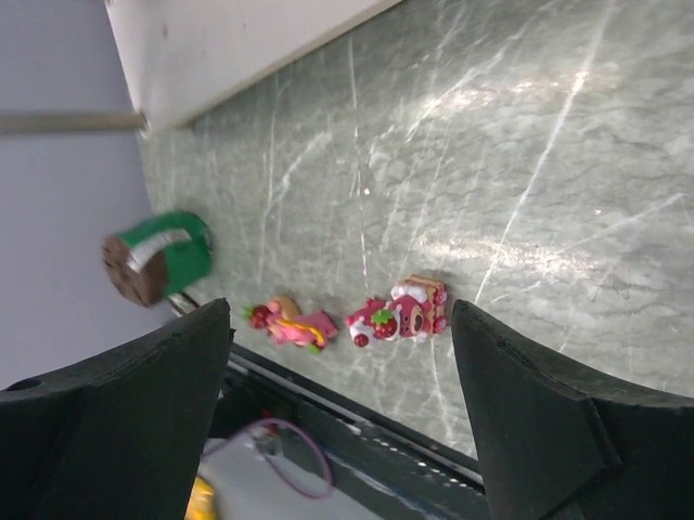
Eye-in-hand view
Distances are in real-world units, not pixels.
A straight line from the point at (553,78) to the point at (562,114) would be 0.024 m long.
Measured point to point, the point at (554,236) and the point at (357,300) are 0.221 m apart.
In this image, the depth of the point at (357,300) is roughly 0.465 m.
The scene depth at the point at (457,224) is 0.359 m.
With the point at (156,337) set to zero depth, the point at (554,236) sits at 0.202 m.
The point at (553,78) sits 0.282 m from the camera.
From the viewpoint of this photo, the point at (562,114) is 0.284 m away.
The scene depth at the point at (663,319) is 0.276 m.
